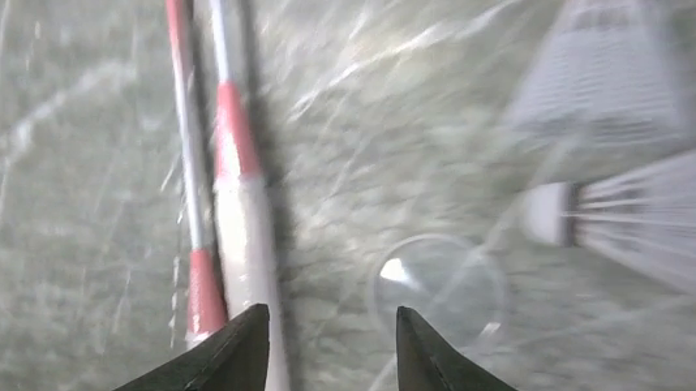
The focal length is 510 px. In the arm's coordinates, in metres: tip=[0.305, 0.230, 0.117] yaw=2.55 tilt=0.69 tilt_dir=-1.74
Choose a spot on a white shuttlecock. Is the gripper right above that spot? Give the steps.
White shuttlecock: at (673, 219)
Spot straight below the gripper: (411, 240)
Gap right in the picture ~ 0.110 m
Gap up in the picture ~ 0.016 m
Picture right, in the arm's axes = (cos(yaw), sin(yaw)) = (cos(2.55), sin(2.55)) = (-0.830, 0.558)
Picture up, in the arm's axes = (-sin(yaw), cos(yaw)) = (-0.558, -0.830)
Move = gap right * picture right + gap up * picture up = 0.110 * (-0.830, 0.558) + 0.016 * (-0.558, -0.830) = (-0.100, 0.048) m
Target = tip + move = (0.305, 0.230) + (-0.100, 0.048) = (0.205, 0.278) m
Length of the move = sqrt((-0.100)**2 + 0.048**2) = 0.111 m
Lined up (within 0.02 m)? 0.111 >= 0.02, so no
